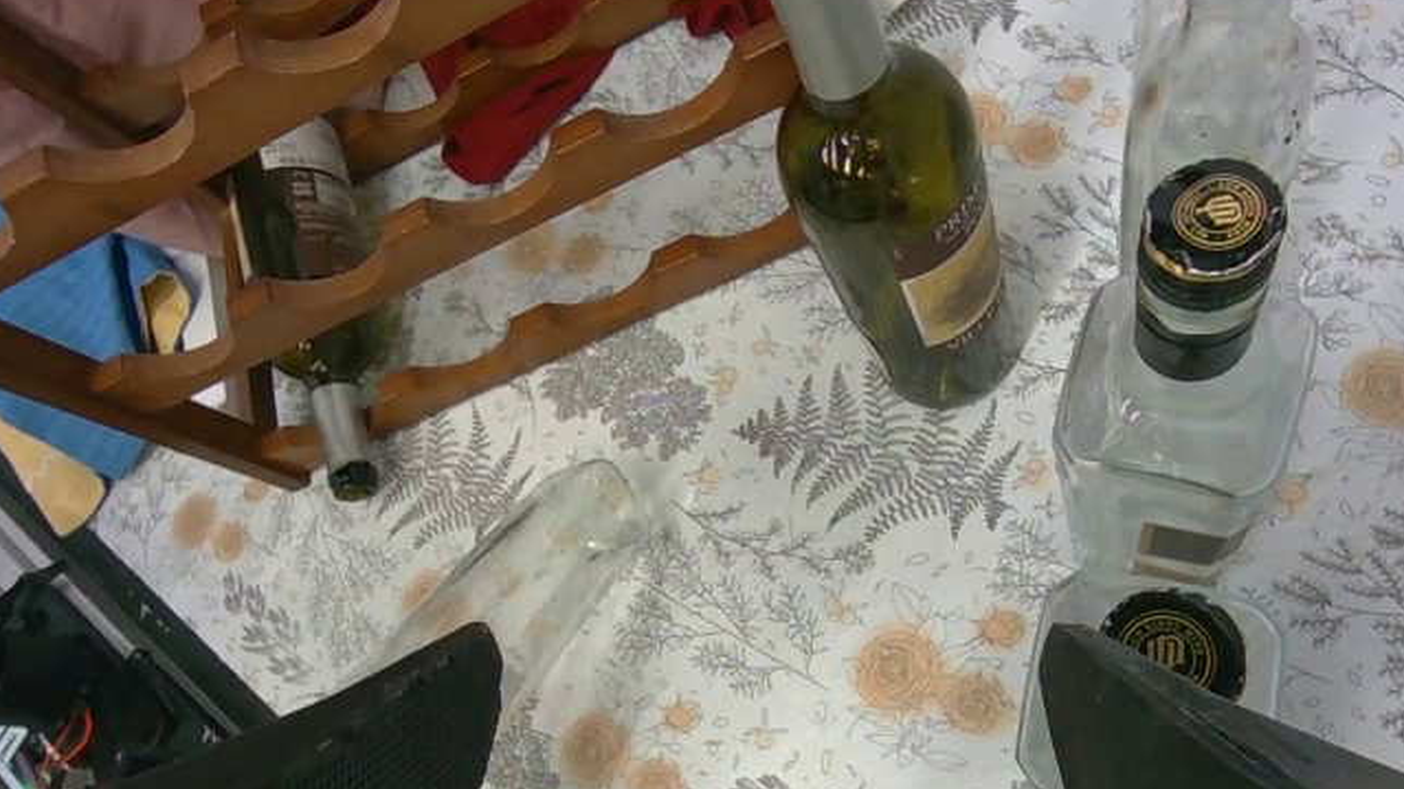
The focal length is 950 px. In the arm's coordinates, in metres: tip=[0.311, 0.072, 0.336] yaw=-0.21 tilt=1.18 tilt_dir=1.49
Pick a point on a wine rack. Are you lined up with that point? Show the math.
Wine rack: at (295, 47)
Where the gripper would land if it went straight down: (997, 750)
Gap right in the picture ≈ -0.219 m
Gap up in the picture ≈ 0.254 m
Picture right, in the arm's axes = (cos(yaw), sin(yaw)) = (cos(-0.21), sin(-0.21)) = (0.978, -0.208)
Picture up, in the arm's axes = (-sin(yaw), cos(yaw)) = (0.208, 0.978)
Move = gap right × picture right + gap up × picture up = -0.219 × (0.978, -0.208) + 0.254 × (0.208, 0.978) = (-0.161, 0.294) m
Goal = tip + move = (0.311, 0.072) + (-0.161, 0.294) = (0.150, 0.366) m
Distance to move = √((-0.161)² + 0.294²) = 0.335 m
Lined up (within 0.02 m)? 0.335 ≥ 0.02, so no
